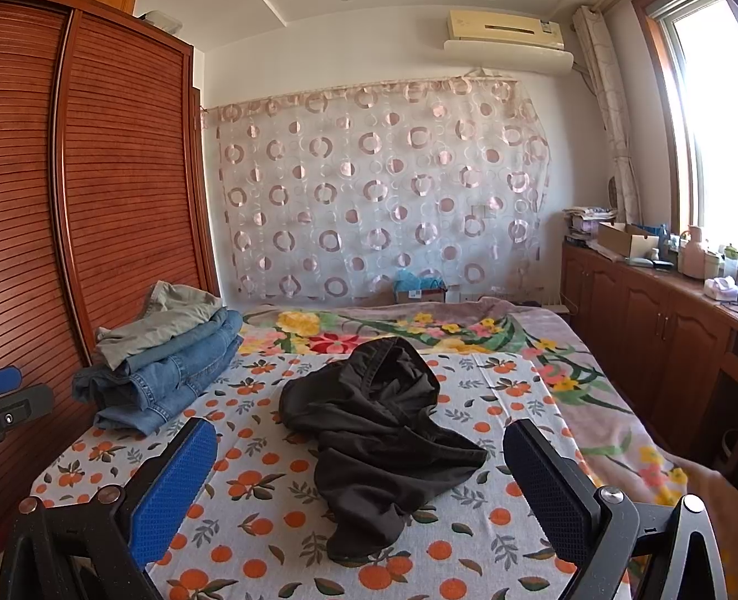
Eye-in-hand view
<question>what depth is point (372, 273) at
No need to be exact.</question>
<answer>Approximately 211cm.</answer>
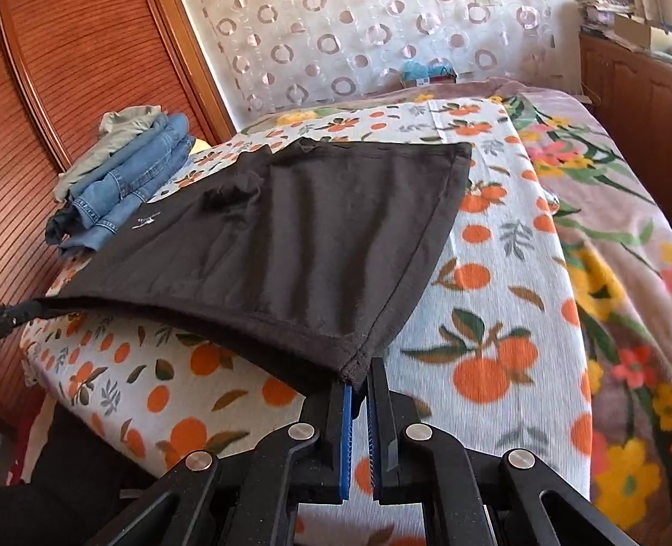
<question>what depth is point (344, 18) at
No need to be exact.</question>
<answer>Approximately 164cm.</answer>
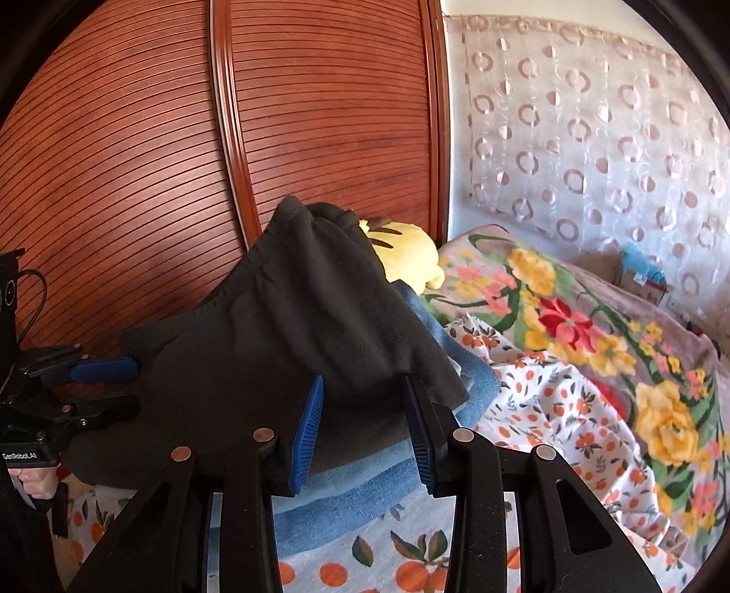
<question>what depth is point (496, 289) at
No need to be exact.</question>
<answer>Approximately 76cm.</answer>
